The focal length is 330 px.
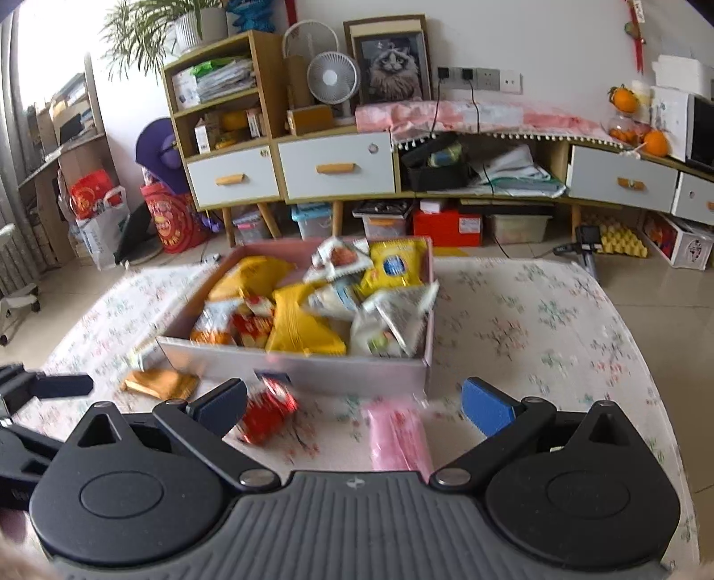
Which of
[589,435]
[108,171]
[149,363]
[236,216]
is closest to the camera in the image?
[589,435]

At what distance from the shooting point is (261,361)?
25.5cm

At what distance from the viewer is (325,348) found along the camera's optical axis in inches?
10.61

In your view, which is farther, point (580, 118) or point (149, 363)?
point (580, 118)

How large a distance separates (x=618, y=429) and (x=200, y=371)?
0.32 metres

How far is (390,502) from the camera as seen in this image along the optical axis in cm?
5.0

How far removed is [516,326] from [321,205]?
1.00 m

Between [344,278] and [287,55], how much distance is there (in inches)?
41.89

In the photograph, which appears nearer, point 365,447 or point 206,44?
point 365,447

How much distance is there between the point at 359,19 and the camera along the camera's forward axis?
0.85m

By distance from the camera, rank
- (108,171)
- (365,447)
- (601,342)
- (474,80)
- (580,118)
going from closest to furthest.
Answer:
(365,447)
(601,342)
(580,118)
(474,80)
(108,171)

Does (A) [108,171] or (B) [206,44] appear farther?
(A) [108,171]

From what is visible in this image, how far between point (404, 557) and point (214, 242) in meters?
1.47

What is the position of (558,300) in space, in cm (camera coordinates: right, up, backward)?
(23.1, 0.4, -32.4)

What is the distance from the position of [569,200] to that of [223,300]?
1.01m

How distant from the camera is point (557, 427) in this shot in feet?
0.24

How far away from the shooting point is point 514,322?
0.31 metres

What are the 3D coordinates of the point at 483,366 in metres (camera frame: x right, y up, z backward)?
(0.113, -0.055, -0.271)

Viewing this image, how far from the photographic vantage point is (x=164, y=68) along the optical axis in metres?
0.82

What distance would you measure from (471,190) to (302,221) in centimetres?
59.3

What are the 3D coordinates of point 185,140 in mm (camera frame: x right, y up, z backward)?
(-630, 611, -1023)

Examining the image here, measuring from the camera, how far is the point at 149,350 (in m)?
0.31

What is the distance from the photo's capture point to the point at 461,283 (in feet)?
1.22
